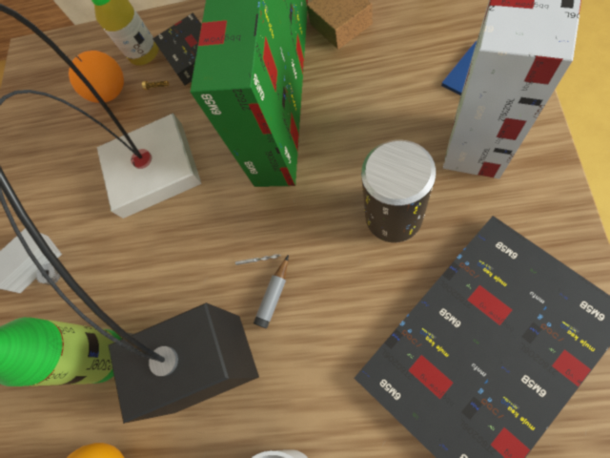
Q: Estimate depth: the can located at (396, 189). Report lengths in cm. Tell me briefly.
A: 36.4 centimetres, roughly.
Q: Does the box located at (181, 46) lie farther from the camera than the marker located at (272, 296)? Write 1 for yes and 0 for no.
A: 1
Q: Compare the depth of pixel (248, 308) and pixel (184, 359); which is closer to the camera? Tell me briefly.
A: Closer: pixel (184, 359)
Q: Estimate the camera's range to pixel (552, 446). Report lengths in cm. Tell me briefly.
A: Somewhere near 38.5 centimetres.
Q: If I'm looking through this camera, how far away is pixel (606, 79), in cm? Tell me briefly.
A: 147.9 centimetres, roughly.
